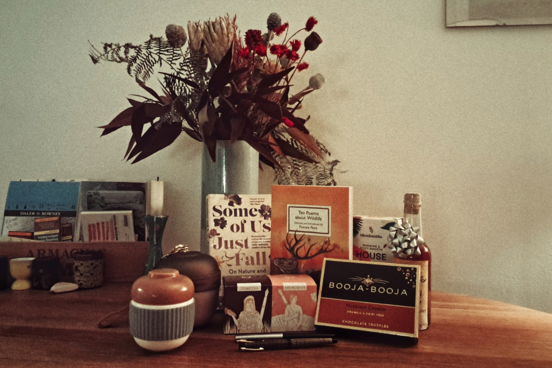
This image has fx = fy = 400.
Which is the bigger of the two objects in reality, the fountain pen at column 284, row 343 or the bottle with amber liquid at column 419, row 256? -> the bottle with amber liquid
Tell me how far into the scene the bottle with amber liquid at column 419, row 256 sits, measured from the camera. A rough figure will do. Write numbers in words. -> six hundred ten millimetres
How long is the black pen at column 282, row 336, as best you can tell? A rough figure will do. Write numbers in words. -> one hundred thirty-nine millimetres
